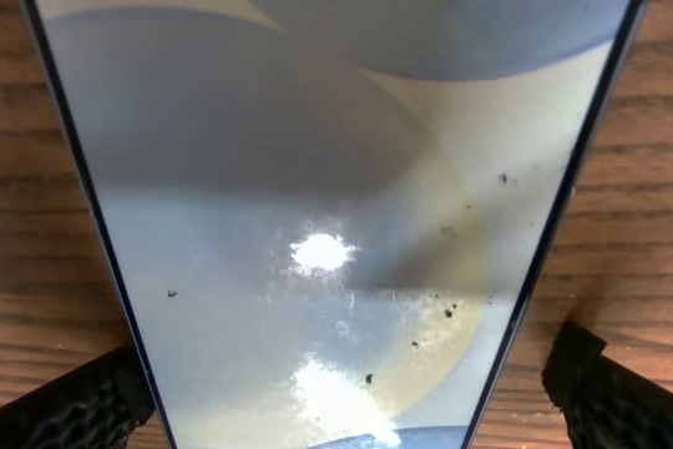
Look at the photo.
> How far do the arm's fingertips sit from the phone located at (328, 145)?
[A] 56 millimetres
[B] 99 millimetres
A
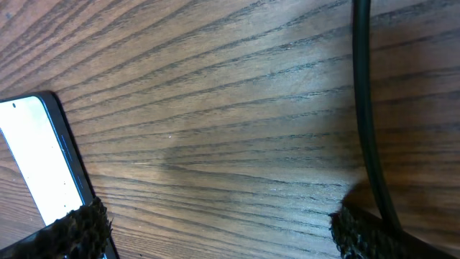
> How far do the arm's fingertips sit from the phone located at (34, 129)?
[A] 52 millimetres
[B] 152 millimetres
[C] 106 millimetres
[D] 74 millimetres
B
